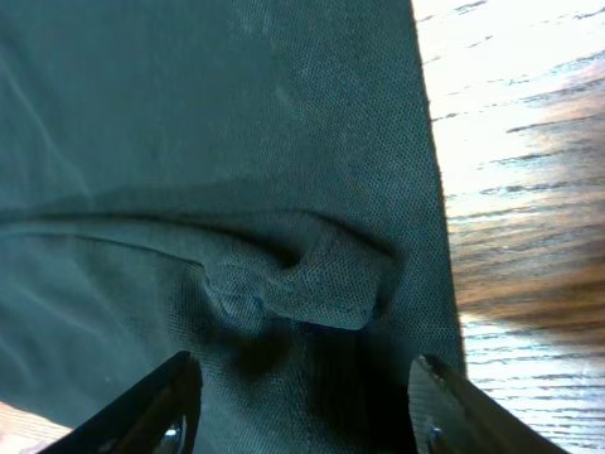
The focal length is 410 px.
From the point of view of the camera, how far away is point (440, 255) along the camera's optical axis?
108 mm

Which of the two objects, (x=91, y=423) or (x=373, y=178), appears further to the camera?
(x=373, y=178)

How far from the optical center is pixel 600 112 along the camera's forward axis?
0.084m

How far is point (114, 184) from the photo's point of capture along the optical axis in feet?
0.571

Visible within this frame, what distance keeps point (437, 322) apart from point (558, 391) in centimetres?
3.3

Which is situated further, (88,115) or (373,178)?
(88,115)

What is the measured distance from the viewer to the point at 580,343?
0.097m

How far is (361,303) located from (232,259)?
0.047 m

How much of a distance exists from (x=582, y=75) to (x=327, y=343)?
9.8 centimetres

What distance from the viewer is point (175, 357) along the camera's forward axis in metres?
0.088

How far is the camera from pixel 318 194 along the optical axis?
0.405 ft

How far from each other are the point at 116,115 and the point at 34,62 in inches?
2.29

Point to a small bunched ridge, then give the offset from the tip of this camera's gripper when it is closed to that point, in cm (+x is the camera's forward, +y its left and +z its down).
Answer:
(301, 288), offset (3.0, 0.0, -1.6)

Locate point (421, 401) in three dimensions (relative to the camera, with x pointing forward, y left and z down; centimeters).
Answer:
(8.7, -2.6, 3.7)

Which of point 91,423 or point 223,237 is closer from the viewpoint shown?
point 91,423

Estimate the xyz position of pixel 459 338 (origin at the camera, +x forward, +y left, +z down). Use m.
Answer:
(0.112, -0.043, 0.031)

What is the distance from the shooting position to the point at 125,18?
0.485 feet

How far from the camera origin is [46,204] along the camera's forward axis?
205 mm
